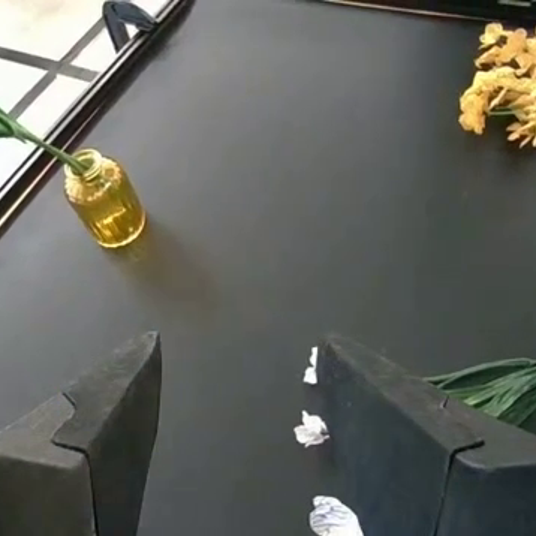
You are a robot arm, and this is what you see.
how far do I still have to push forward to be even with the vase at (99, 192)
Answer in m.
In the pointing direction, the distance still to close between the jaws and the vase at (99, 192) is 0.346 m.
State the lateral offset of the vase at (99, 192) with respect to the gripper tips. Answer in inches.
With respect to the gripper tips, the lateral displacement of the vase at (99, 192) is 4.1 in left.
